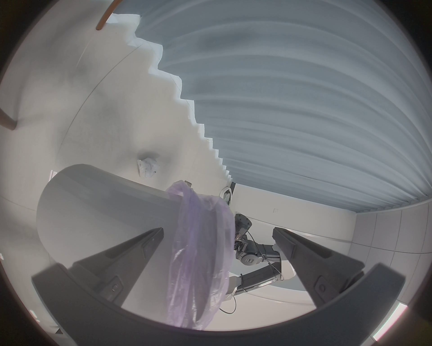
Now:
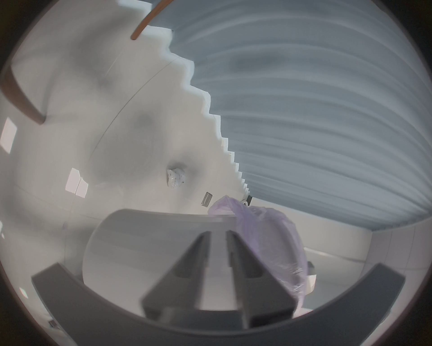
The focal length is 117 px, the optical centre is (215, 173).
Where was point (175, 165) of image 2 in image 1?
[146, 155]
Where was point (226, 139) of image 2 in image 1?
[202, 125]
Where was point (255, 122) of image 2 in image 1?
[229, 105]
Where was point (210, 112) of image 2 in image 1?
[182, 97]
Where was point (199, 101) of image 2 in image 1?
[170, 85]
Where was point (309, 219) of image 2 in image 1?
[292, 203]
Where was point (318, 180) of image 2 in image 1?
[298, 164]
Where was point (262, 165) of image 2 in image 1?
[241, 151]
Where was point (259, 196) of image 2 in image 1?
[241, 182]
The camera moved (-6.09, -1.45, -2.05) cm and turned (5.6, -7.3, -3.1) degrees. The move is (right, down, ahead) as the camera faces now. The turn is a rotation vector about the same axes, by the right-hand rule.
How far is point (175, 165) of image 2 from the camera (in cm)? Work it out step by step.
Same point in image 1: (146, 155)
Lens distortion: too large to triangulate
Depth ~ 60.8 cm
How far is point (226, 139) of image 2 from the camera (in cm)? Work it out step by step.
Same point in image 1: (202, 125)
Lens distortion: small
Without the rotation = (202, 125) rotated by (-5.6, 7.3, 3.1) degrees = (219, 138)
Disparity in x = 219 - 226 = -7 px, too small to triangulate
Depth ~ 96.5 cm
